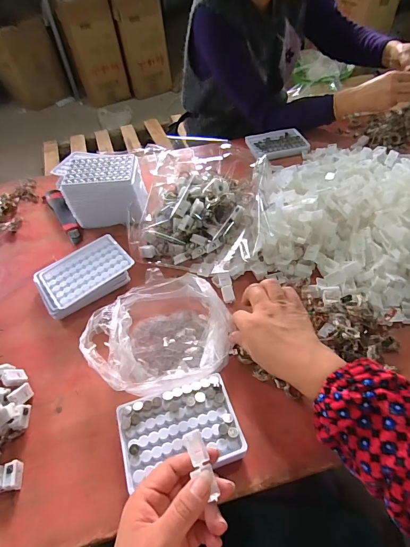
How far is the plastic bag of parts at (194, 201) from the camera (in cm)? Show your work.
Edges: (211, 142), (210, 277)
True size ≈ 23.3 cm
Size in the image = √((211 − 210)² + (277 − 142)²) = 135 px
Focal length ≈ 340 px
Distance from the camera = focal length × true size / size in the image = 340 × 23.3 / 135 = 58.7 cm
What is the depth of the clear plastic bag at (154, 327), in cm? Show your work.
Edges: (79, 341), (230, 341)
True size ≈ 20.6 cm
Size in the image = 230 − 79 = 151 px
Distance from the camera = focal length × true size / size in the image = 340 × 20.6 / 151 = 46.4 cm
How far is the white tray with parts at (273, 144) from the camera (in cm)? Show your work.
Edges: (249, 150), (306, 139)
True size ≈ 13.5 cm
Size in the image = √((306 − 249)² + (150 − 139)²) = 58 px
Distance from the camera = focal length × true size / size in the image = 340 × 13.5 / 58 = 79.1 cm
